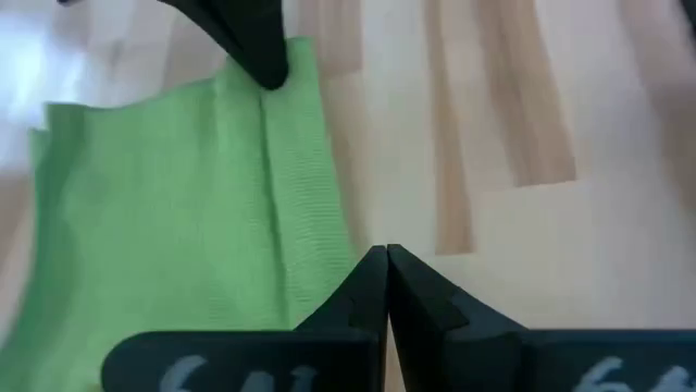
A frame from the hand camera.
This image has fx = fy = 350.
[request] Farther one, the surface at (471, 24) or the surface at (504, 217)?
[reply] the surface at (471, 24)
[request] what is distance between the surface at (504, 217) and the surface at (160, 198)
[reply] 168 millimetres
[request] Straight-line distance, the surface at (508, 58) to the surface at (437, 302)?
[reply] 159 millimetres
[request] How far do you reckon the surface at (433, 83) is from the surface at (446, 161)?
[reply] 46 millimetres
[request] whats closer to the camera the surface at (446, 161) or the surface at (437, 302)
[reply] the surface at (437, 302)
[request] Distance of the surface at (508, 58) from the lens?
[reply] 180 millimetres
